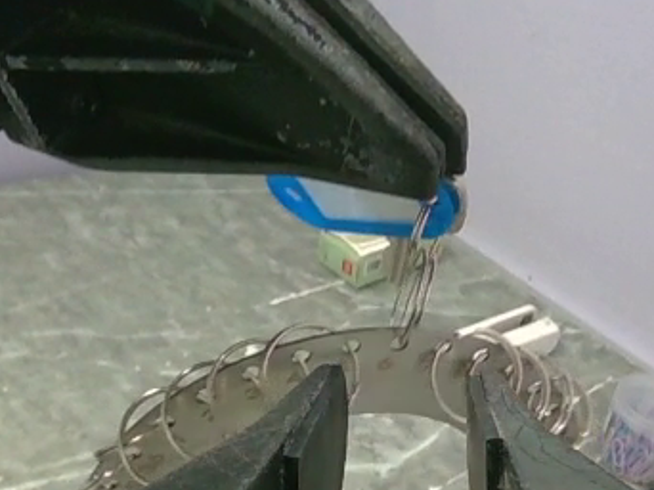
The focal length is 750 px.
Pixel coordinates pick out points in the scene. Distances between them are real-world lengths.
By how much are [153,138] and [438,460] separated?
400 mm

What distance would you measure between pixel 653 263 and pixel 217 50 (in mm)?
573

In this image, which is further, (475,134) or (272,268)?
(475,134)

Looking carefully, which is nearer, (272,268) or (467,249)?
(272,268)

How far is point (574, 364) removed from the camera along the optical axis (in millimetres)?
610

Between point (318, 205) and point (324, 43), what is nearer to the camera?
point (324, 43)

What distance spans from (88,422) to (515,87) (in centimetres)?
46.3

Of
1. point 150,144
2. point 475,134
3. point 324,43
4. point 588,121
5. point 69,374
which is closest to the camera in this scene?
point 324,43

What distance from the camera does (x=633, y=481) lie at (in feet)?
1.632

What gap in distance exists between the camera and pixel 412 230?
163mm

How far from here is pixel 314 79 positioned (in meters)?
0.132

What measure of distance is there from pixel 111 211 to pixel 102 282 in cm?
11.7

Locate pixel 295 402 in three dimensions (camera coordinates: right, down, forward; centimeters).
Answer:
(-0.5, 2.5, 12.0)

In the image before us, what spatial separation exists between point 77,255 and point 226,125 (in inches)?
21.76

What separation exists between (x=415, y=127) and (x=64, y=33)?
67mm

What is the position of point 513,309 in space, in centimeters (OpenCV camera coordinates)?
(17.1, 5.9, 67.5)

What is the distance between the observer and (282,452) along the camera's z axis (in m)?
0.097

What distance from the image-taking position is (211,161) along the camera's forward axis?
0.155 meters

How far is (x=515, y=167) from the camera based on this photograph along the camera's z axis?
72.0 centimetres

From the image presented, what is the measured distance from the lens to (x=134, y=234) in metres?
0.711

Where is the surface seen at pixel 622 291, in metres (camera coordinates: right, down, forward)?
(0.269, 0.042, 0.655)

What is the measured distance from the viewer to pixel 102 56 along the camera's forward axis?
0.146 metres

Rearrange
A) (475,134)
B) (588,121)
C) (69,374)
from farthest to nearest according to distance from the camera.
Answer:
(475,134)
(588,121)
(69,374)
